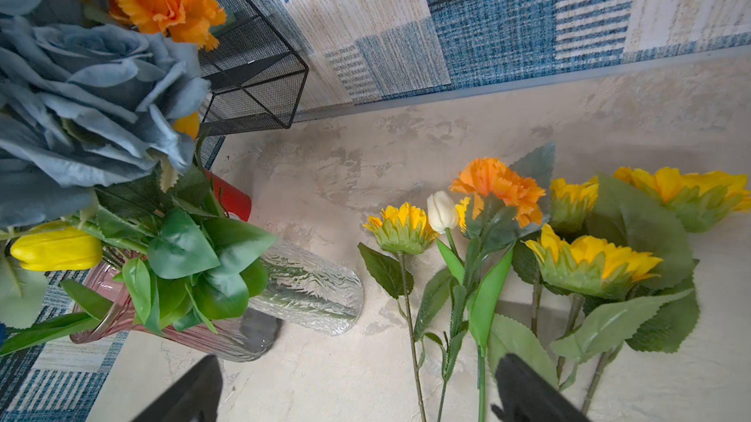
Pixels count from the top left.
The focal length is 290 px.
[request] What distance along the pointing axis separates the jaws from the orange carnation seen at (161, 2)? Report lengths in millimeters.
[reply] Looks like 151 mm.
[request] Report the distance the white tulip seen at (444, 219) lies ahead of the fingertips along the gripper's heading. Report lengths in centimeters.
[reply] About 22.5 cm.
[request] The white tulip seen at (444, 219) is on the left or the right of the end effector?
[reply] Right for the white tulip seen at (444, 219).
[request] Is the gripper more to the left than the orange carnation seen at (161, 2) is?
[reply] nope
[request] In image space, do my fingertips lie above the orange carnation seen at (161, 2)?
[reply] Nope.
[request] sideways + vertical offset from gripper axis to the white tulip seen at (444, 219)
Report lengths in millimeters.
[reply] Move 91 mm right and 68 mm down.
